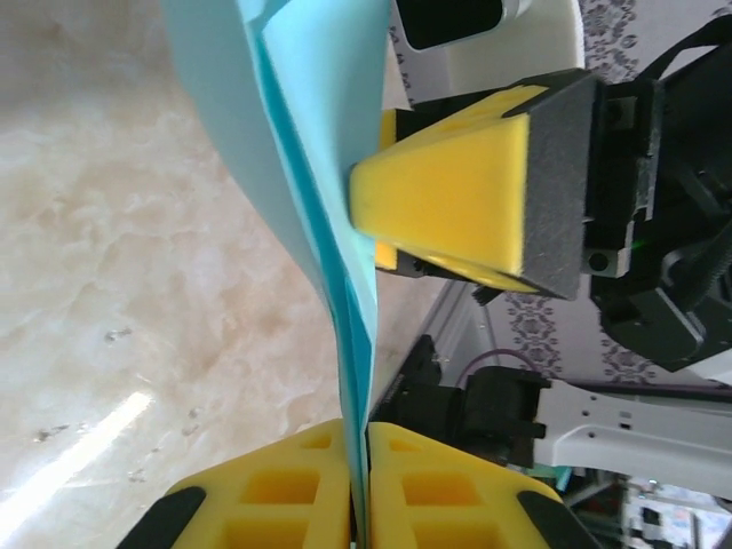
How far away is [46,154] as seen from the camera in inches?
8.44

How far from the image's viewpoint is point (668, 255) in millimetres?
199

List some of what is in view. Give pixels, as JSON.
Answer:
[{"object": "thin folded turquoise paper sheet", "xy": [304, 173]}]

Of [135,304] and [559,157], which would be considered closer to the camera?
[559,157]

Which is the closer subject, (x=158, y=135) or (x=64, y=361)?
(x=64, y=361)

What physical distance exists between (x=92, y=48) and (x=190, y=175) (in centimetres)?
8.2

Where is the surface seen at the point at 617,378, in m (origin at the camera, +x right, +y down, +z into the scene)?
(0.399, 0.154, 0.689)

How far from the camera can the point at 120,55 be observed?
247mm

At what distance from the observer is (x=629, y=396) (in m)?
0.670

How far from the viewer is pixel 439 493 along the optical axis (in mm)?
72

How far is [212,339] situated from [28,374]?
0.342 ft

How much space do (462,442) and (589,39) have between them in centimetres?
45.6

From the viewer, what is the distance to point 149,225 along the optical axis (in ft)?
0.847

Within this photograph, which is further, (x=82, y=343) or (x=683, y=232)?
(x=82, y=343)

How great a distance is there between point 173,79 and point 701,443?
0.452 metres

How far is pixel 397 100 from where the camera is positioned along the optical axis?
52.3 cm

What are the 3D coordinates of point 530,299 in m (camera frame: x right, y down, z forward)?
(0.270, 0.032, 0.705)

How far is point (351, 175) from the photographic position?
0.095 meters
